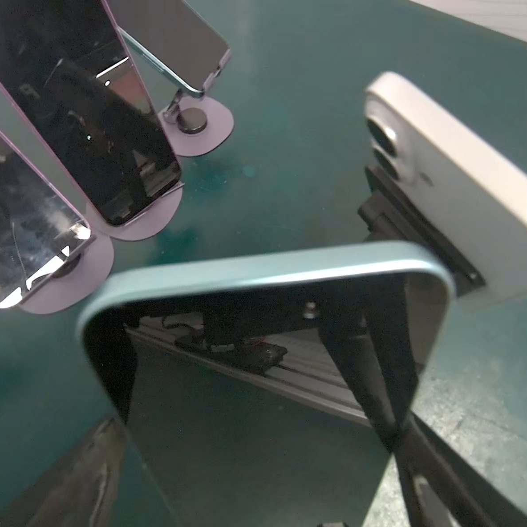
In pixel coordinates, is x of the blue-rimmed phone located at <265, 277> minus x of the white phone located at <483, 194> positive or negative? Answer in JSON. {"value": "negative"}
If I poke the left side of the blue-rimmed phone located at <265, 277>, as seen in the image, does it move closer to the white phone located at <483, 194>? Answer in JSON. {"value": "yes"}
